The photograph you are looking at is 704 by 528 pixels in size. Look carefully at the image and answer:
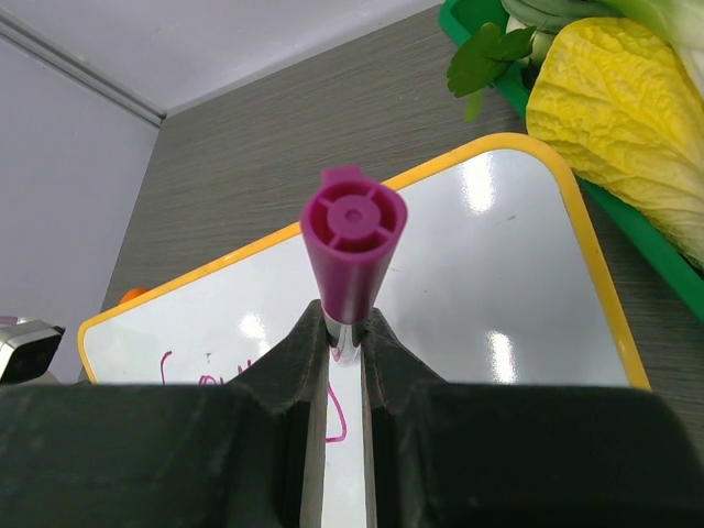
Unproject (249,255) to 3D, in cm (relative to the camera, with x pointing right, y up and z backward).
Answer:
(-5.2, 0.4, -21.6)

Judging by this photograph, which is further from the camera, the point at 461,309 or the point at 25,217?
the point at 25,217

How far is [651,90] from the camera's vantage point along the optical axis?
19.2 centimetres

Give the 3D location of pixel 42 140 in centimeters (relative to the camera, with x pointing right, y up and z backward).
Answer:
(-49.5, 19.6, -67.8)

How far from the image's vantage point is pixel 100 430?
32mm

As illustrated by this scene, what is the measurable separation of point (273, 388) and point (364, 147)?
1.280ft

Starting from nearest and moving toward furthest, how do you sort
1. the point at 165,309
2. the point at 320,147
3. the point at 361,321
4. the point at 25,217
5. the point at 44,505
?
the point at 44,505
the point at 361,321
the point at 165,309
the point at 320,147
the point at 25,217

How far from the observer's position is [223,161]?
23.55 inches

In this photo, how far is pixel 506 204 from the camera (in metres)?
0.156

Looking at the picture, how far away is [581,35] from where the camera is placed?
0.663 ft

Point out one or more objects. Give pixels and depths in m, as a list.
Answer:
- purple marker (352, 237): 0.060 m

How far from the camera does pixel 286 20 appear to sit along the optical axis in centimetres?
55.5

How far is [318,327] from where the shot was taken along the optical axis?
116mm

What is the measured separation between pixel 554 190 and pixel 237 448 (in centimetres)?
14.1

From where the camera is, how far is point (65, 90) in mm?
704

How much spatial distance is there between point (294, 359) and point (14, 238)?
75.1 cm

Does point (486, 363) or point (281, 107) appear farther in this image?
point (281, 107)

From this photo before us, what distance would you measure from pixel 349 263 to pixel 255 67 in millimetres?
682
